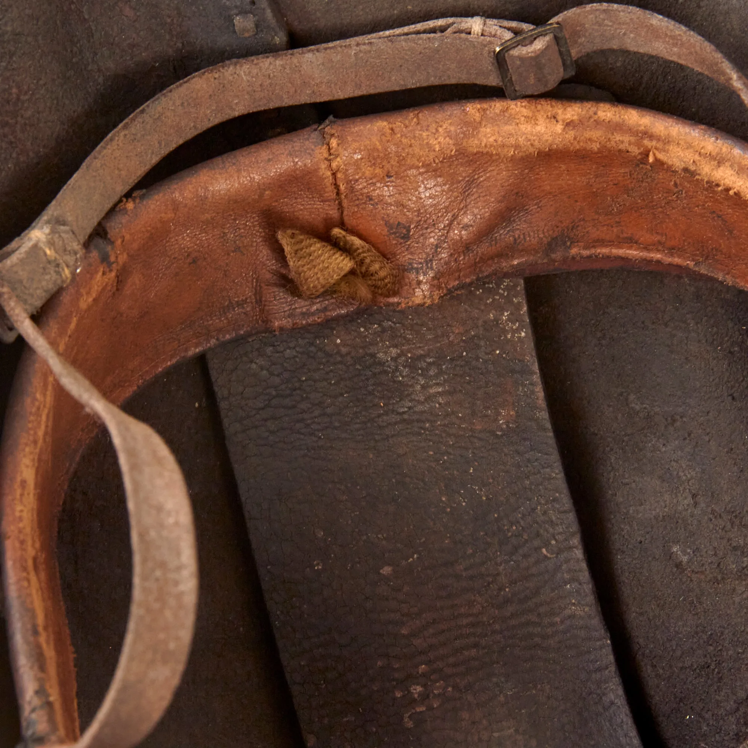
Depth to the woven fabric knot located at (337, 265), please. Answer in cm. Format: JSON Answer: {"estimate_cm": 34.8}
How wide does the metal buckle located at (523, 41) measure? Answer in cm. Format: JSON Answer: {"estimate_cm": 2.2}
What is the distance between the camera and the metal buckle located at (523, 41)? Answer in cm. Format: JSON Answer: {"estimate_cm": 34.4}
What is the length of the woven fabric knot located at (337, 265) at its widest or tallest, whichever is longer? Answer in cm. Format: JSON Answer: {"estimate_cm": 3.6}
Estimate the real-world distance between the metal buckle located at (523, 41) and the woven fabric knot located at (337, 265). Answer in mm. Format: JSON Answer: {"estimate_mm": 85}
